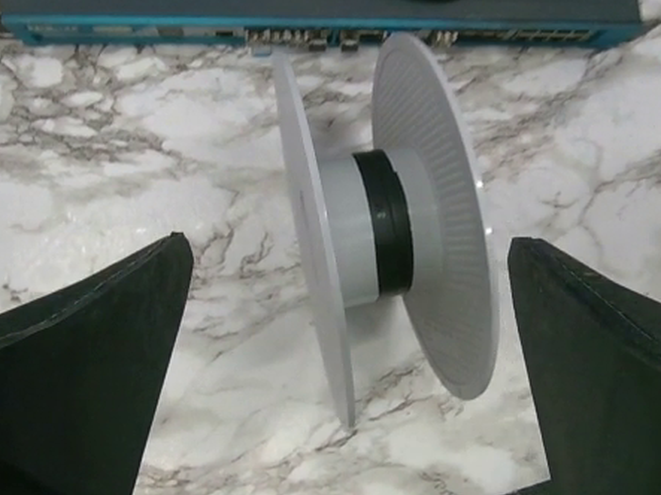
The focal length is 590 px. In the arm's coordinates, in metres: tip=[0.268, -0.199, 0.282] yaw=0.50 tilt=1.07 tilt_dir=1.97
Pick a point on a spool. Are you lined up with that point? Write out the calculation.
Spool: at (390, 216)
Spot straight below the gripper: (326, 264)
Offset right in the image ~ 0.036 m
Offset up in the image ~ 0.025 m
Image right, in the arm's axes = (cos(yaw), sin(yaw)) = (cos(0.50), sin(0.50)) = (0.878, 0.479)
Image up, in the arm's axes = (-sin(yaw), cos(yaw)) = (-0.479, 0.878)
Move = offset right * image right + offset up * image up = 0.036 * (0.878, 0.479) + 0.025 * (-0.479, 0.878) = (0.020, 0.039) m
New position = tip + move = (0.268, -0.199) + (0.020, 0.039) = (0.288, -0.160) m
Length of the move = sqrt(0.020**2 + 0.039**2) = 0.044 m
Lined up (within 0.02 m)? 0.044 >= 0.02, so no
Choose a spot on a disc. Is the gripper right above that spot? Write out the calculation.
Disc: at (415, 114)
Spot straight below the gripper: (326, 264)
Offset right in the image ~ 0.048 m
Offset up in the image ~ 0.076 m
Image right, in the arm's axes = (cos(yaw), sin(yaw)) = (cos(0.50), sin(0.50)) = (0.878, 0.479)
Image up, in the arm's axes = (-sin(yaw), cos(yaw)) = (-0.479, 0.878)
Move = offset right * image right + offset up * image up = 0.048 * (0.878, 0.479) + 0.076 * (-0.479, 0.878) = (0.006, 0.090) m
New position = tip + move = (0.268, -0.199) + (0.006, 0.090) = (0.274, -0.109) m
Length of the move = sqrt(0.006**2 + 0.090**2) = 0.090 m
Lined up (within 0.02 m)? 0.090 >= 0.02, so no
